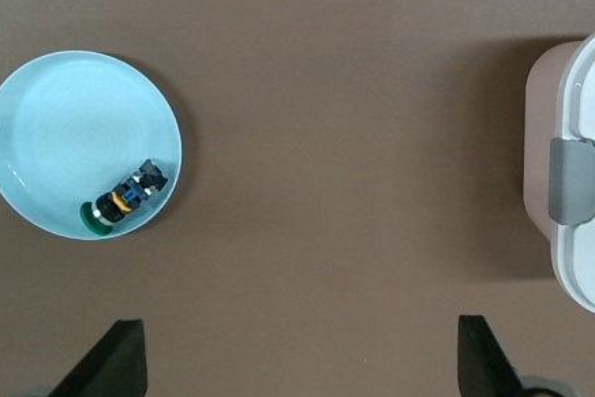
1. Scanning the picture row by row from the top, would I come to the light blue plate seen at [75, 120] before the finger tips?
yes
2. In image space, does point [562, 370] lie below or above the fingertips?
below
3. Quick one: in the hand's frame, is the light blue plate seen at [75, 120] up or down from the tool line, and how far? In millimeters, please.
up 38 millimeters
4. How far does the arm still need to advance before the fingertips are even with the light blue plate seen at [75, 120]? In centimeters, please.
35.3 centimeters
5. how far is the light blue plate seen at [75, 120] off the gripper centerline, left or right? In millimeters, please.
left 247 millimeters
